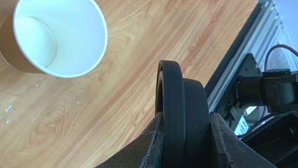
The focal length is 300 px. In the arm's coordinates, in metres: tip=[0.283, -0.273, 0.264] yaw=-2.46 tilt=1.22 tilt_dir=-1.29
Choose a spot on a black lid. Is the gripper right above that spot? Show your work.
Black lid: at (185, 148)
Spot straight below the gripper: (14, 124)
Offset right in the picture: about -0.023 m, ignoring height (the point only appears right of the landing spot because of the viewpoint)
Offset up in the picture: about -0.012 m
Picture right, in the arm's axes = (cos(yaw), sin(yaw)) = (cos(-2.46), sin(-2.46)) = (-0.777, -0.630)
Picture up, in the arm's axes = (-sin(yaw), cos(yaw)) = (0.630, -0.777)
Move = offset right * picture right + offset up * picture up = -0.023 * (-0.777, -0.630) + (-0.012) * (0.630, -0.777) = (0.010, 0.024) m
Goal = tip + move = (0.283, -0.273) + (0.010, 0.024) = (0.293, -0.249) m
Distance to move = sqrt(0.010^2 + 0.024^2) = 0.026 m
Lined up (within 0.02 m)? 0.026 >= 0.02, so no
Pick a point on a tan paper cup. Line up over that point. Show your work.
Tan paper cup: at (52, 30)
Spot straight below the gripper: (14, 124)
Offset right in the picture: about 0.024 m
Offset up in the picture: about 0.109 m
Picture right, in the arm's axes = (cos(yaw), sin(yaw)) = (cos(-2.46), sin(-2.46)) = (-0.777, -0.630)
Picture up, in the arm's axes = (-sin(yaw), cos(yaw)) = (0.630, -0.777)
Move = offset right * picture right + offset up * picture up = 0.024 * (-0.777, -0.630) + 0.109 * (0.630, -0.777) = (0.050, -0.100) m
Goal = tip + move = (0.283, -0.273) + (0.050, -0.100) = (0.333, -0.373) m
Distance to move = sqrt(0.050^2 + (-0.100)^2) = 0.112 m
Lined up before the move (within 0.02 m)? 0.112 >= 0.02, so no
